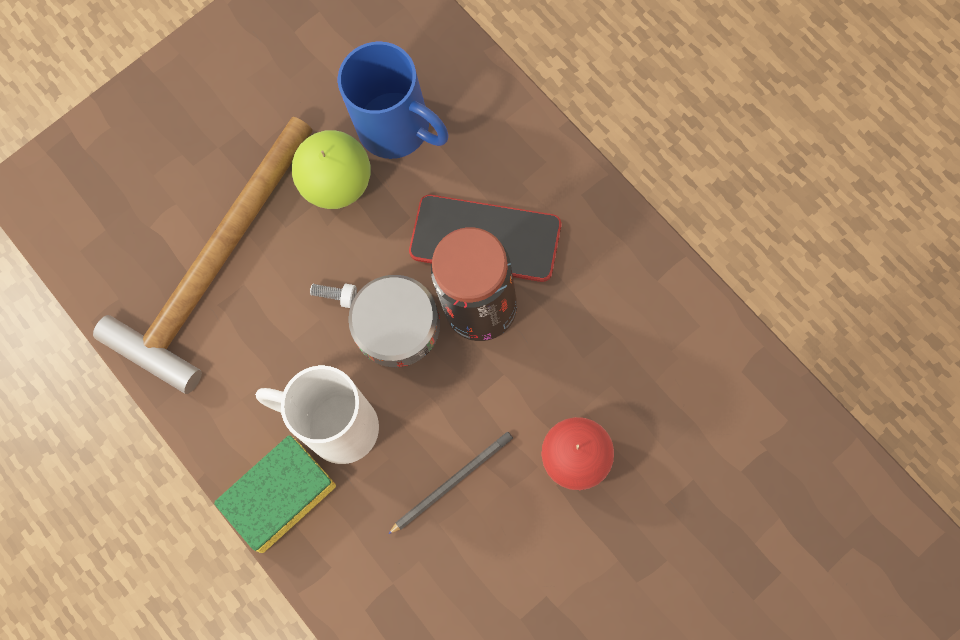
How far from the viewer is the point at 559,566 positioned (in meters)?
1.150

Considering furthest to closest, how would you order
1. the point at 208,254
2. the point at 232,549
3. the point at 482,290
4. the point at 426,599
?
the point at 232,549 → the point at 208,254 → the point at 426,599 → the point at 482,290

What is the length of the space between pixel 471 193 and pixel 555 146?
0.319 ft

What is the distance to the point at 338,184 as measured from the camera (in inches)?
47.30

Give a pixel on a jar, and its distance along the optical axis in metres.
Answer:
(474, 283), 1.079 metres

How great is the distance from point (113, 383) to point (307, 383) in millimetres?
960

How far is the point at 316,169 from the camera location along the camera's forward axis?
119.8 centimetres

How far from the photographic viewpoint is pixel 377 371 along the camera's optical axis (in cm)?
121.2

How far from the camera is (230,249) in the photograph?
4.068 ft

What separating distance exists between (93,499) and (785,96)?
1.267 metres

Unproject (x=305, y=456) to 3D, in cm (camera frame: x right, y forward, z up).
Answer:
(-16.2, 116.3, -12.6)

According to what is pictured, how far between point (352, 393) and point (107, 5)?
1.273 metres

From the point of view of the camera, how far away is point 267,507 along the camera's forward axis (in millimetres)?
1153

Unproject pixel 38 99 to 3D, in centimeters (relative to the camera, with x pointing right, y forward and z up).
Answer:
(-74.9, 213.1, 37.4)

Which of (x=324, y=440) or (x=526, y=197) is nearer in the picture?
(x=324, y=440)

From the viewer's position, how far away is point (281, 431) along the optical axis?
1.203 meters

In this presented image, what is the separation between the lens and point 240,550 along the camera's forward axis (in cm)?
190.1

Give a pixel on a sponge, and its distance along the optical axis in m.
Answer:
(274, 494), 1.156 m

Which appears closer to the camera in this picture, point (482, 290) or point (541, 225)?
point (482, 290)
